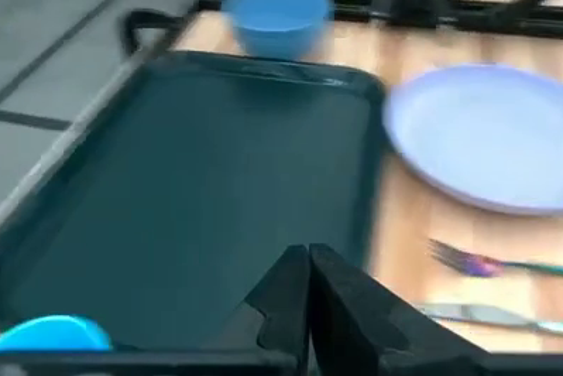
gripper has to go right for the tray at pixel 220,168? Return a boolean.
False
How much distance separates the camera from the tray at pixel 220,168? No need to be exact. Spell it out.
Fifty-two centimetres
